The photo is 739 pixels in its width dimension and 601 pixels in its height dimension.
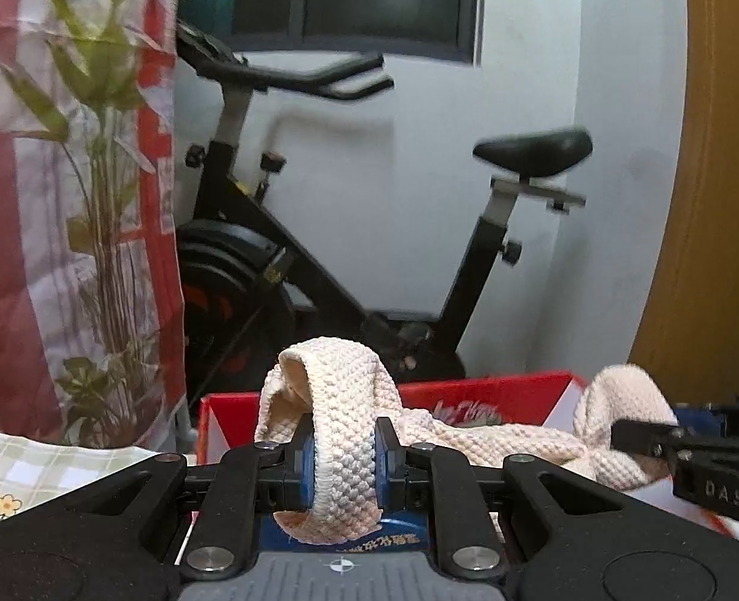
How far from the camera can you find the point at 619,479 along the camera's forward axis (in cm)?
19.7

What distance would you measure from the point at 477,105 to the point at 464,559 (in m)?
1.18

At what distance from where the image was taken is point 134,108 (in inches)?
24.68

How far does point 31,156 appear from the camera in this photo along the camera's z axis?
42.8 cm

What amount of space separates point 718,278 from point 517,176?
0.49 meters

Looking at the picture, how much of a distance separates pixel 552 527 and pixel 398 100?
1161 mm

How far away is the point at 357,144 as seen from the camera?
44.50 inches

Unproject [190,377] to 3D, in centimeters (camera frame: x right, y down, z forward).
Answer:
(-44.2, 18.8, 104.5)

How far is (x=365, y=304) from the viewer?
1.27m

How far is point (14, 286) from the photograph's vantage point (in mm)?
435

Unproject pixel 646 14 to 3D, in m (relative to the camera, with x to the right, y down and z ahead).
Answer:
(0.563, -0.575, 0.641)

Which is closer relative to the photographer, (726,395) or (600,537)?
(600,537)

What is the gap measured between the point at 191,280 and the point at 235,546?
988 millimetres

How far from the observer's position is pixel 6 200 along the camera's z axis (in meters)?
0.40

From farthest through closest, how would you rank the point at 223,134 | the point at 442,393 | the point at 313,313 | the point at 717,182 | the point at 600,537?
the point at 313,313
the point at 223,134
the point at 717,182
the point at 442,393
the point at 600,537

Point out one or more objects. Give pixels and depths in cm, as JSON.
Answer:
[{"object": "leafy plant", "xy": [104, 164], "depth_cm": 58.5}, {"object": "cream knitted cloth", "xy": [351, 424], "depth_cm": 13.3}, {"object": "black exercise bike", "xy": [311, 275], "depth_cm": 97.5}, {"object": "box", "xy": [502, 400], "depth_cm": 35.3}]

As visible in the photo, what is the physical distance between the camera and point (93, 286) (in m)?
0.61

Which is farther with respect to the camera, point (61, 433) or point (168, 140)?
point (168, 140)
